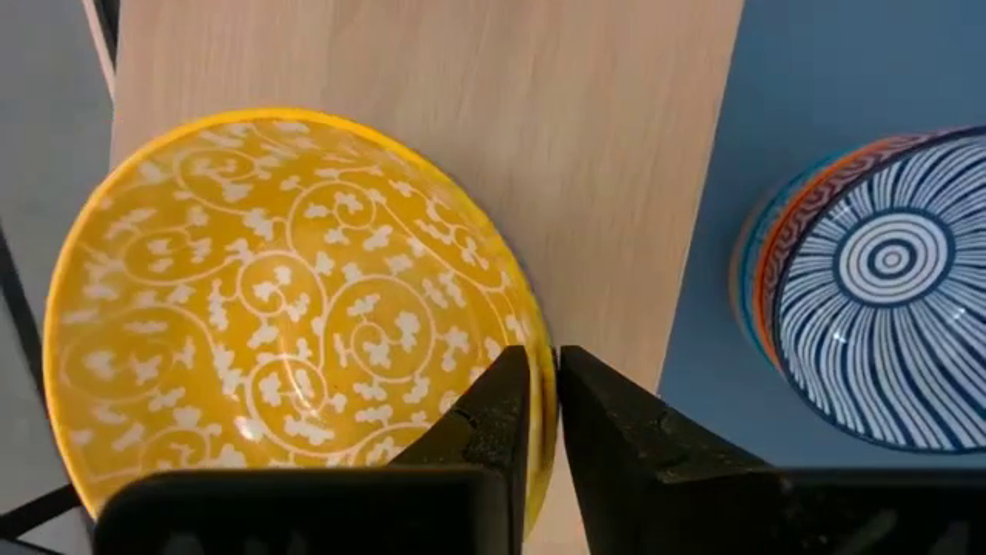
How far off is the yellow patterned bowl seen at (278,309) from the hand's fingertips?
Approximately 8.3 cm
